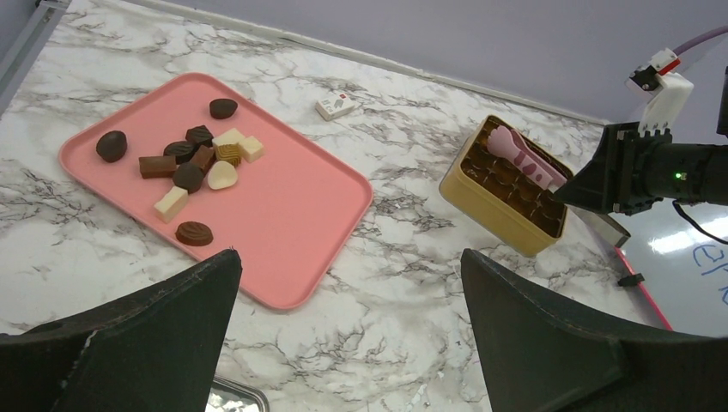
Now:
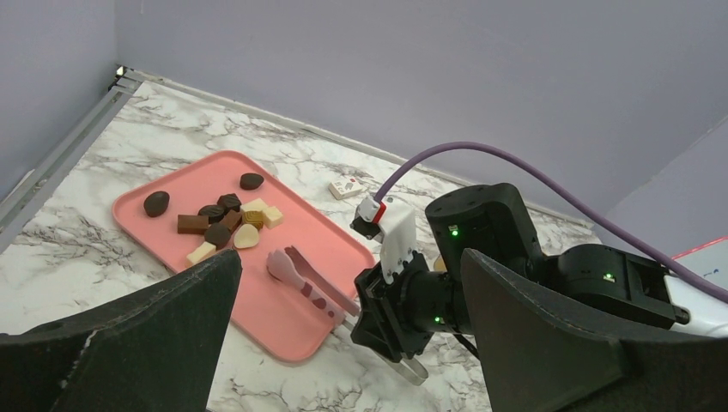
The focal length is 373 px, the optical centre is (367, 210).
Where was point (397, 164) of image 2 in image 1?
[395, 72]
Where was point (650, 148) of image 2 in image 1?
[698, 27]
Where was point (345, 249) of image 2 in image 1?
[338, 178]
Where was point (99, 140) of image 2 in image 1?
[32, 73]
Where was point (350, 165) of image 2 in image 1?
[340, 77]
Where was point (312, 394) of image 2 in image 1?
[310, 340]
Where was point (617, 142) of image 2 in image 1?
[658, 23]
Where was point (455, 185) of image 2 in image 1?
[463, 92]
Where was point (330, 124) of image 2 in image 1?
[312, 28]
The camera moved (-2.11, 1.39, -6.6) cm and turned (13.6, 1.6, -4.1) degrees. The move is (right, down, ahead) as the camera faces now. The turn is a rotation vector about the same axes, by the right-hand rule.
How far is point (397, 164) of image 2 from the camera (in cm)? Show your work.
In image 1: (395, 72)
Lens distortion: small
Corrected for the turn = (395, 72) rotated by (-13.6, -1.6, 4.1) degrees = (389, 168)
Parallax in x = 389 - 397 = -8 px, too small to triangulate
Depth by eye ≈ 81.2 cm
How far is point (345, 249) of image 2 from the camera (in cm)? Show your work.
In image 1: (338, 178)
Lens distortion: small
Corrected for the turn = (338, 178) rotated by (-13.6, -1.6, 4.1) degrees = (326, 265)
Parallax in x = 326 - 345 = -19 px
Pixels from centre = 326 - 367 = -41 px
Depth = (focal length · move right - pixels from centre · move ahead) / parallax = (373 · (-2.11) - (-41) · (-6.6)) / (-19) = (-787.03 - 270.6) / (-19) = -1057.63 / (-19) = 55.7 cm
